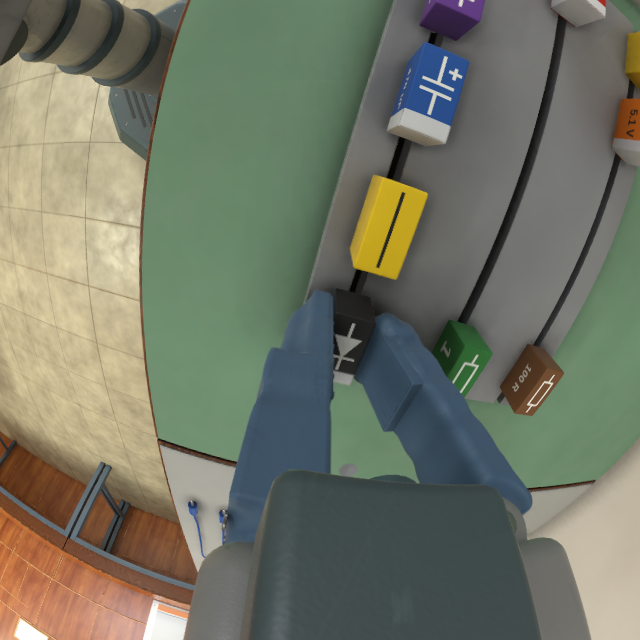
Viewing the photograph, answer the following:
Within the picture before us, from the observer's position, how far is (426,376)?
107 millimetres

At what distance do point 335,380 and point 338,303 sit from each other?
37 millimetres

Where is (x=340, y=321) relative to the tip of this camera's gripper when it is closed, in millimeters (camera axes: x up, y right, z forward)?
(1, 5, -25)

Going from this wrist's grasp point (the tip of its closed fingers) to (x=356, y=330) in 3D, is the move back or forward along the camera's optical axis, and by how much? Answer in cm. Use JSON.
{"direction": "back", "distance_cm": 2.4}

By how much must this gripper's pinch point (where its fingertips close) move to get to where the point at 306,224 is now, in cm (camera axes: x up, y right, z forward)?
(5.0, -1.0, 0.1)

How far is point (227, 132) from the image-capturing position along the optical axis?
0.419 feet

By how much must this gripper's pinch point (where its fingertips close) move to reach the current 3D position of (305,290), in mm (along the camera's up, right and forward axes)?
(18, -11, 19)

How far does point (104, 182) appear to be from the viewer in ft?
2.72

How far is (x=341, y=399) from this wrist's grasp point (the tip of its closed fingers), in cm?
8.1

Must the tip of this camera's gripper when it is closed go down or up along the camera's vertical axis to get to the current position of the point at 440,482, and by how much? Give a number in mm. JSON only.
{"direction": "down", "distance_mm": 52}

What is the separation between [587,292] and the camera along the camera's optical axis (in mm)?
139

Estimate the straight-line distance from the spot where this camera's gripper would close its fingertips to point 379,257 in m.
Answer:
0.05

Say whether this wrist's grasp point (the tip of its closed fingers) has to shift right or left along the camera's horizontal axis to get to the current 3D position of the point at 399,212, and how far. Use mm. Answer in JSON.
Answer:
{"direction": "right", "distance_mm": 26}

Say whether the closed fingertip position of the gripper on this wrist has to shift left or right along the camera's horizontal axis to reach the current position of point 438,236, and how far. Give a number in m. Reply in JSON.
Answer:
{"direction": "right", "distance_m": 0.052}

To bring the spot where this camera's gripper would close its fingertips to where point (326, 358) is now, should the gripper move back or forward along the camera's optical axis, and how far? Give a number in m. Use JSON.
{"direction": "back", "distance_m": 0.056}

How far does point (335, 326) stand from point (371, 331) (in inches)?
0.60

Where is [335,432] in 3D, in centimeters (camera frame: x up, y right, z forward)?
(-8.8, 1.2, 22.8)

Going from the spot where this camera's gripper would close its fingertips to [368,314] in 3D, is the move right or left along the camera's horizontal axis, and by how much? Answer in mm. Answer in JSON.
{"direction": "right", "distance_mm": 18}

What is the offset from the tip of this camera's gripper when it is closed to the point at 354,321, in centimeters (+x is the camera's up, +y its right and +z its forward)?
(0.1, 1.1, -2.6)
